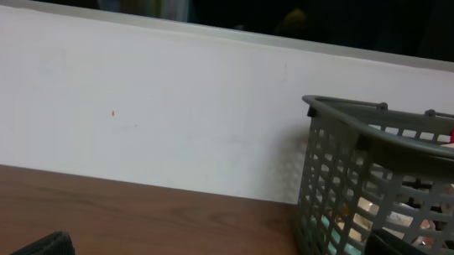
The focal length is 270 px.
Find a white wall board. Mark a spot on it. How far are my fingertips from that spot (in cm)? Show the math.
Where the fingertips would meet: pixel (199, 247), depth ~ 9.5 cm
White wall board: pixel (203, 133), depth ~ 63.2 cm
Ahead = object depth - fingertip depth = 63.2 - 9.5 = 53.7 cm
Right of the fingertips ~ 0.4 cm
Down from the fingertips ~ -7.3 cm
Distance = sqrt(ahead**2 + right**2 + down**2) = sqrt(53.7**2 + 0.4**2 + (-7.3)**2) = 54.2 cm
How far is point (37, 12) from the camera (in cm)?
55.7
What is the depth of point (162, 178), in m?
0.675
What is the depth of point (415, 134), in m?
0.531
